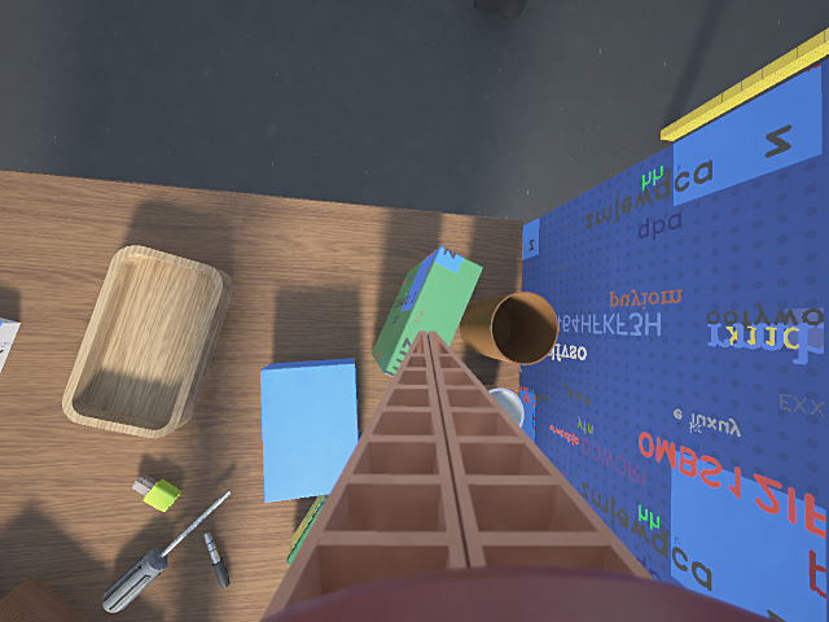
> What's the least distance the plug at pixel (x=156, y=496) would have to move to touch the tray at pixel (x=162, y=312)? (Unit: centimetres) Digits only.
4.3
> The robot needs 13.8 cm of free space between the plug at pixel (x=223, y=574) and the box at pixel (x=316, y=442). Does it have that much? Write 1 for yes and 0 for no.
0
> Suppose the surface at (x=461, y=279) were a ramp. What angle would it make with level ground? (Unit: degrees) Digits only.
0
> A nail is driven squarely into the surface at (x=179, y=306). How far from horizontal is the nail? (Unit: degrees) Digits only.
90
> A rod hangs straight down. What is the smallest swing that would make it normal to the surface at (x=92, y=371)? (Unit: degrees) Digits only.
89
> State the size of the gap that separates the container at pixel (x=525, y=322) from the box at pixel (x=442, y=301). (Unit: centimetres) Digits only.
3.9
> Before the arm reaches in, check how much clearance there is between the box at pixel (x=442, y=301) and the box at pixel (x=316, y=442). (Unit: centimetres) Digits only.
1.8
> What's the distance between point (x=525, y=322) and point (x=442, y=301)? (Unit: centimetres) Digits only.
15.8
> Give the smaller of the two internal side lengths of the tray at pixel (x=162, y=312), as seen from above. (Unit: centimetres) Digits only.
7.7
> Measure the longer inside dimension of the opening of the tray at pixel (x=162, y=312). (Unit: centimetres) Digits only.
14.4
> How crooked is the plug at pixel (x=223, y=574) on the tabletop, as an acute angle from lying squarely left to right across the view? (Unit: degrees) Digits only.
71
